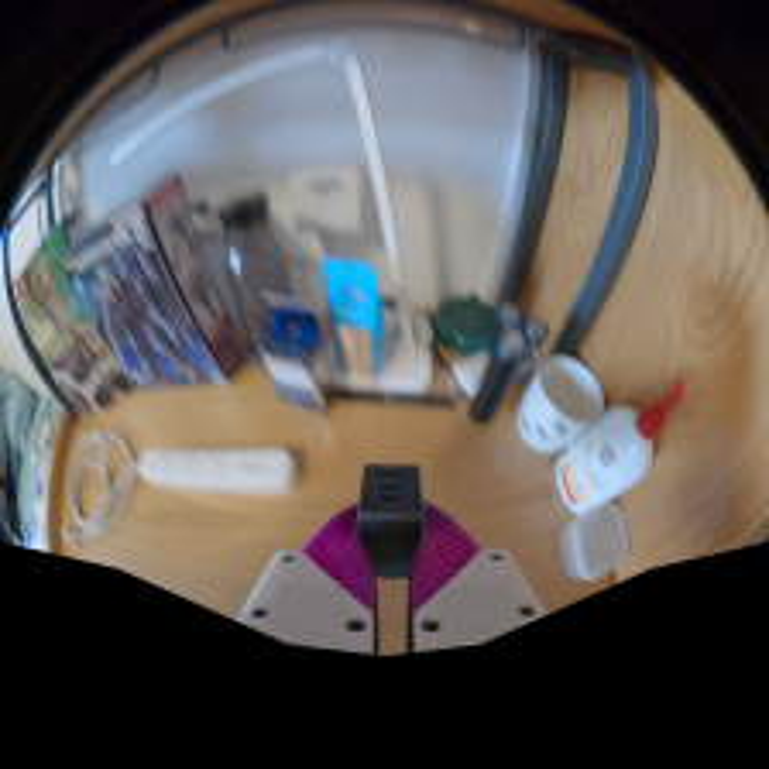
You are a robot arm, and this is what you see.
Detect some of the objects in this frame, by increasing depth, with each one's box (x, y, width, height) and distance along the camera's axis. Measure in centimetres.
1. book: [144, 175, 100, 203], 21.0 cm
2. white glue bottle: [556, 381, 127, 134], 22.4 cm
3. clear plastic container: [560, 501, 68, 79], 23.4 cm
4. blue box: [323, 257, 61, 117], 27.9 cm
5. white power strip: [137, 446, 158, 48], 29.9 cm
6. white mug: [518, 354, 86, 99], 32.0 cm
7. green round container: [433, 295, 65, 59], 43.1 cm

